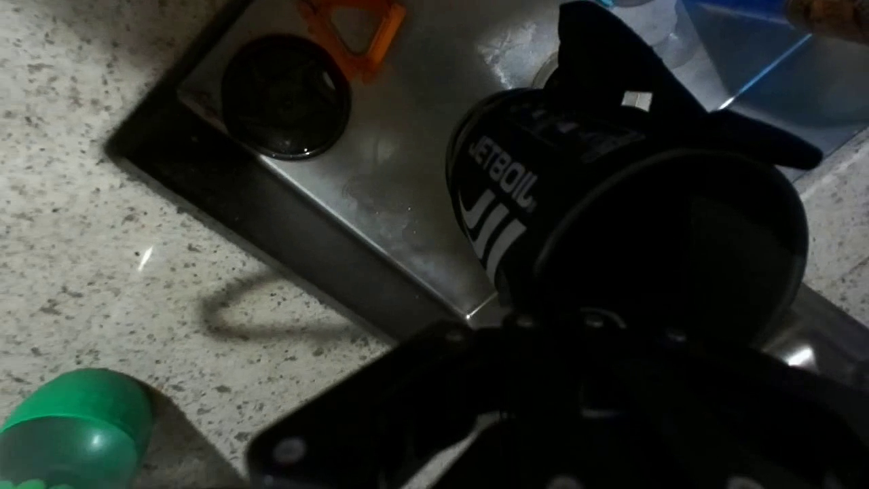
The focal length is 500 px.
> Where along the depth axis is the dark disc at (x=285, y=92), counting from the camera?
44 centimetres, roughly.
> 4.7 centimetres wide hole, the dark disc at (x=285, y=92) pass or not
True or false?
False.
